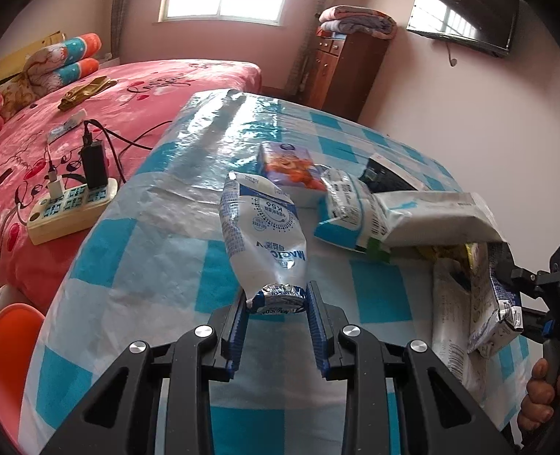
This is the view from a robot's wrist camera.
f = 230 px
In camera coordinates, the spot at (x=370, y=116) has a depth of 134.3 cm.
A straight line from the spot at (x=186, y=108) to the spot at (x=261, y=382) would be 39.1 cm long.
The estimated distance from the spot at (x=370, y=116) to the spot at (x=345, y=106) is 21.8 cm.
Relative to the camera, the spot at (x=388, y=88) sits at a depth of 110.6 cm.
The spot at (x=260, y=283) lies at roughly 9.7 cm from the camera.
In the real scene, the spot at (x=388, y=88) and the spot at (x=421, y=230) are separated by 141.7 cm, point to point.
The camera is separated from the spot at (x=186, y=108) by 32.0 cm.
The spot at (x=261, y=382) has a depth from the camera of 10.4 cm.
